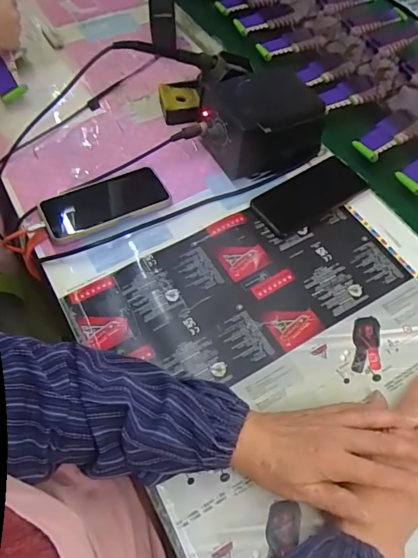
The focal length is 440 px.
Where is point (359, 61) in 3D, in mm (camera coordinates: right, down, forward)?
(253, -364, 734)

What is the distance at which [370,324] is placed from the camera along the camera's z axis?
1.655 ft

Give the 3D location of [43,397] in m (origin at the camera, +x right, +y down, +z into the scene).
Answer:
(-0.143, 0.102, 0.379)

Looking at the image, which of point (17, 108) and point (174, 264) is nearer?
point (174, 264)

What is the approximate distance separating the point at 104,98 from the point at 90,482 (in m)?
0.554

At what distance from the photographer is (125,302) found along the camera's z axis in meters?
0.523

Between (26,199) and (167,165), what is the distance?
204 millimetres

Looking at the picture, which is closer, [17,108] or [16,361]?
[16,361]

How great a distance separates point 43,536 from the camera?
0.295 meters

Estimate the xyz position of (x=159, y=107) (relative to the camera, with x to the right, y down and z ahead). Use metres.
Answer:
(-0.079, -0.272, 0.693)

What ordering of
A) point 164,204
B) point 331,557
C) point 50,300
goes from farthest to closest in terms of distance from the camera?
1. point 50,300
2. point 164,204
3. point 331,557

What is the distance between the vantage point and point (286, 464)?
1.245 feet

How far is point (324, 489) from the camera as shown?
0.374m

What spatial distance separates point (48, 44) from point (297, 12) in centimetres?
45.5

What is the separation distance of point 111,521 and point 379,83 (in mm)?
715

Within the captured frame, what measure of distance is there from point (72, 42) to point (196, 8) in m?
0.244

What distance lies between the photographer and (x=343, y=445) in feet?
1.258

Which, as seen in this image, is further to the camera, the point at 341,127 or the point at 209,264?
the point at 341,127

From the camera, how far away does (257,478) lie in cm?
39.2

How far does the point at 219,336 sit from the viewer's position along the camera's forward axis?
50.0 cm

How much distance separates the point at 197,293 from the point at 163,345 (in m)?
0.077

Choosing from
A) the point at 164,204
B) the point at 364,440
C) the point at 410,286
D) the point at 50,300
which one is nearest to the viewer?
the point at 364,440

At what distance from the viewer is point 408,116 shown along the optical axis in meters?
0.661
